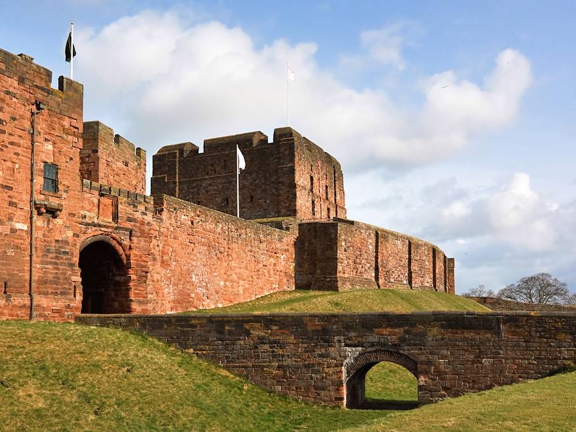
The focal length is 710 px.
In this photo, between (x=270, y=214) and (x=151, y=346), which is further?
(x=270, y=214)

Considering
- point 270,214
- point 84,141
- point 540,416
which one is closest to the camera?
point 540,416

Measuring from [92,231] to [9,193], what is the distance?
3.53m

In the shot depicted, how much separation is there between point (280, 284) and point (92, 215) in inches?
577

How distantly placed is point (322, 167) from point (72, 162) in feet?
87.6

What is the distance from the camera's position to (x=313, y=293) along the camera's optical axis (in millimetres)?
36511

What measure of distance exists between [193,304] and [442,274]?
1120 inches

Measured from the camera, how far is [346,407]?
2006 cm

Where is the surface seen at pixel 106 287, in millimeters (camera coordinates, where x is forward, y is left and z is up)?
(25417, 6529, -2568)

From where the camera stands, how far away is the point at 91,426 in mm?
15082

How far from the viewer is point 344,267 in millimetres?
38231

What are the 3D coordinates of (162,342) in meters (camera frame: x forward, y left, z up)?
(21.19, 3.77, -3.78)

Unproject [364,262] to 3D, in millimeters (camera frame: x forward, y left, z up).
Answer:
(40437, -4332, -2609)

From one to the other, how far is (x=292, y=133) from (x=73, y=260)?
74.7 ft

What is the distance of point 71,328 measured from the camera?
20253mm

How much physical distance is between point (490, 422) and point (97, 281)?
639 inches

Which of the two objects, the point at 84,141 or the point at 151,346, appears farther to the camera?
the point at 84,141

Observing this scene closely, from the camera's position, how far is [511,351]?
19.7m

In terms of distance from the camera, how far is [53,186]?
2233 cm

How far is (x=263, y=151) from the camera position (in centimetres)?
4388

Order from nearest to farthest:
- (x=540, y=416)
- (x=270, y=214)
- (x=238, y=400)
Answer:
(x=540, y=416) → (x=238, y=400) → (x=270, y=214)

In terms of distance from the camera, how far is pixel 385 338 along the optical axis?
20303 mm
